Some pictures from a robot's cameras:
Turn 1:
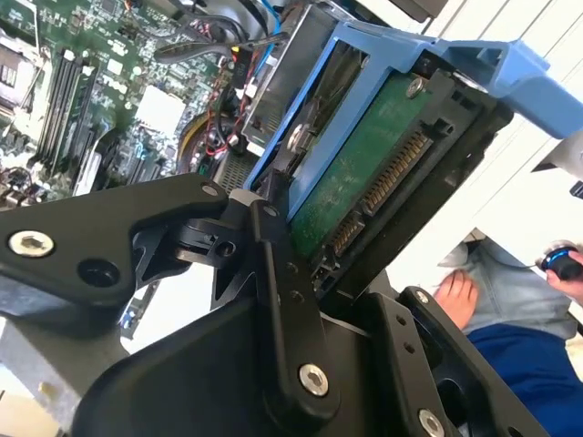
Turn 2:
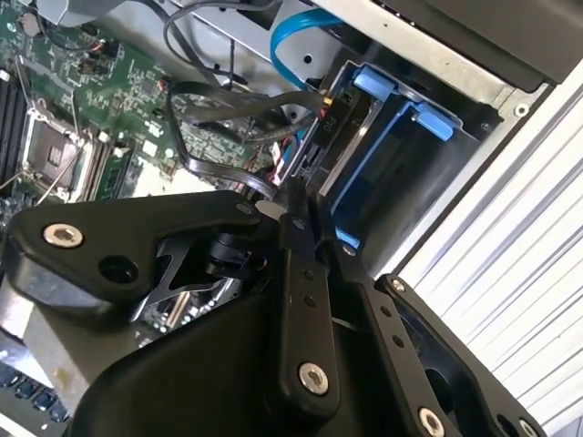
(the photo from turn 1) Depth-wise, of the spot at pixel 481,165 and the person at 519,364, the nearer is the spot at pixel 481,165.
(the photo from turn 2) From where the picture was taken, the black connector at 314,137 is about 17 centimetres away.
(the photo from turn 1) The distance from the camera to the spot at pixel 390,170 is 10 centimetres.
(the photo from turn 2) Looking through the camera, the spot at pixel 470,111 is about 15 centimetres away.
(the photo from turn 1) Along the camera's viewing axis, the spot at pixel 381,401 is 8 centimetres out.
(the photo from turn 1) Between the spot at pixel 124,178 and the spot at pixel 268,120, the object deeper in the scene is the spot at pixel 124,178.
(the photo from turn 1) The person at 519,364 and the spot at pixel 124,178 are 84 centimetres apart.
